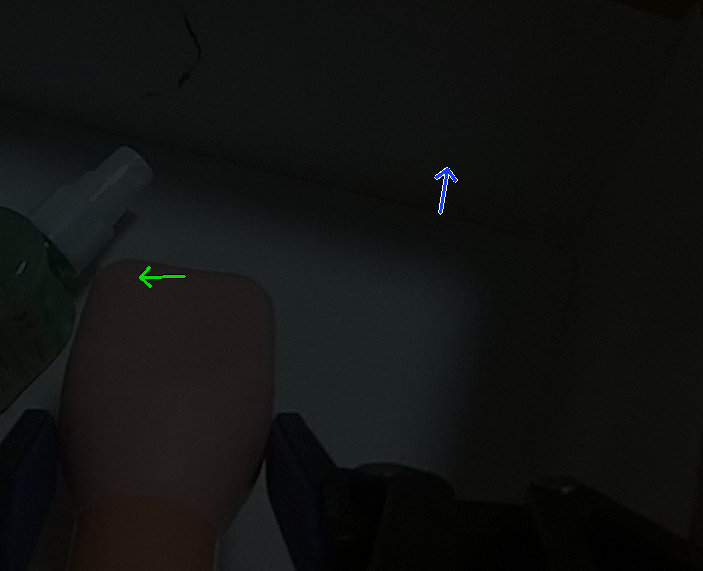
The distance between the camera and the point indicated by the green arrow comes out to six inches.
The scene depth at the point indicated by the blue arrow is nine inches.
